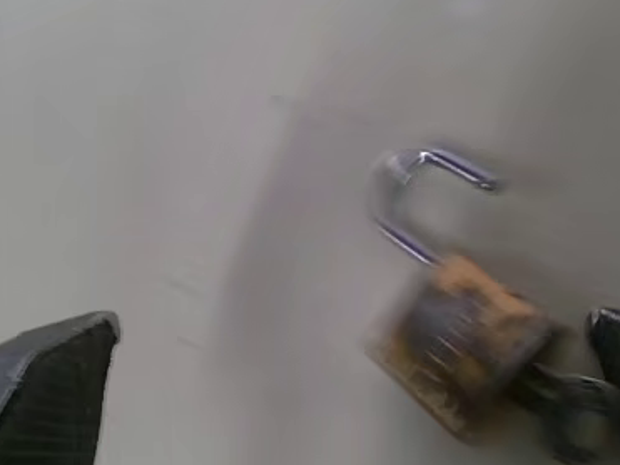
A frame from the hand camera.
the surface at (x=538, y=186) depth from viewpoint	4.2 in
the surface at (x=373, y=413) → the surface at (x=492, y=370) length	1.0 in
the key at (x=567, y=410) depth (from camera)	3.6 in
